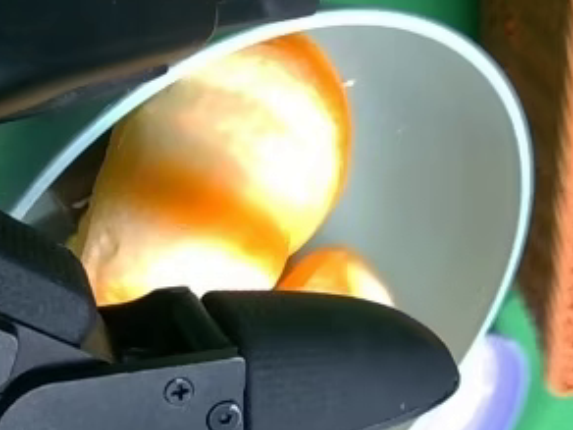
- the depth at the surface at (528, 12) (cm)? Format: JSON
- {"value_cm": 29.4}
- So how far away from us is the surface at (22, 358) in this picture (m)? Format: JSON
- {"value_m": 0.107}
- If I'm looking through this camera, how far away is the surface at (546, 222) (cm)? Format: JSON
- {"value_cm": 32.5}
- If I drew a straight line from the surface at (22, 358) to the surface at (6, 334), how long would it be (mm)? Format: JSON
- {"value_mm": 5}
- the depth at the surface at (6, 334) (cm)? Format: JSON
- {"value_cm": 10.3}
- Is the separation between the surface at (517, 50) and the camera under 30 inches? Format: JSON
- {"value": true}
